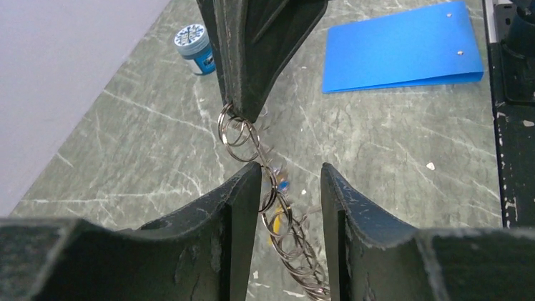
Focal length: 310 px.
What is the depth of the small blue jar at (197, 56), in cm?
53.1
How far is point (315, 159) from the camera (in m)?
0.421
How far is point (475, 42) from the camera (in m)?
0.442
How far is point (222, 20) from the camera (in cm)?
13.4
